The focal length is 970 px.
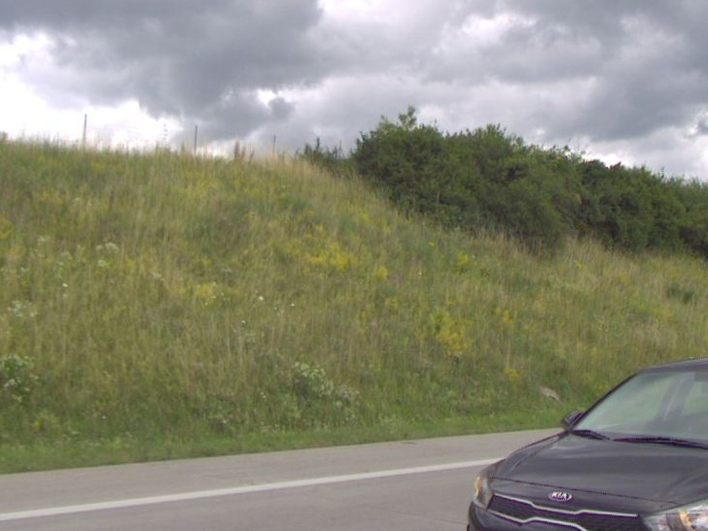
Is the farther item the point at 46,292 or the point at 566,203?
the point at 566,203

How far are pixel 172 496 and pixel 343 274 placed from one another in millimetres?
18856

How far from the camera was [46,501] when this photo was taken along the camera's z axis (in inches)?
352

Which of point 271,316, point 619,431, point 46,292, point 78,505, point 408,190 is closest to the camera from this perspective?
point 619,431

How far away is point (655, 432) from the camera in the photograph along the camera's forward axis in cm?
577

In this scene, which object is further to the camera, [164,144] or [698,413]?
[164,144]

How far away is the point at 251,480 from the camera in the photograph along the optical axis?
1052cm

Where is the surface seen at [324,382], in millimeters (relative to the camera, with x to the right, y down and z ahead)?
(-625, 2351, 19948)

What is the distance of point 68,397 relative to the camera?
53.0ft

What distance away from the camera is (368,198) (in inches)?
1508

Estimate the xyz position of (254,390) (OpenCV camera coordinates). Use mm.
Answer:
(-1996, 2403, 19086)

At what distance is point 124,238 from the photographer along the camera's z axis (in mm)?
24615

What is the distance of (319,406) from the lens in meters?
19.5

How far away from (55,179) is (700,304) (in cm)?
2717

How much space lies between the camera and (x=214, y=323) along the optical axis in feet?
69.1

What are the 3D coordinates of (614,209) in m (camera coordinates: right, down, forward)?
(12.28, -2.50, 46.67)

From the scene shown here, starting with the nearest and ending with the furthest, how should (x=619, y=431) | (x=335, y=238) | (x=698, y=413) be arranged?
(x=619, y=431) → (x=698, y=413) → (x=335, y=238)

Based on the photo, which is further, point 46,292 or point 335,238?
point 335,238

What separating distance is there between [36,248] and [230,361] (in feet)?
16.9

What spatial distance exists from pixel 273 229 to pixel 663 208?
27902mm

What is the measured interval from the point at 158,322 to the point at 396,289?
8.60 m

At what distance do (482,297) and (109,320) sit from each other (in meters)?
14.9

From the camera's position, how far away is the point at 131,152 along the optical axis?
105 feet
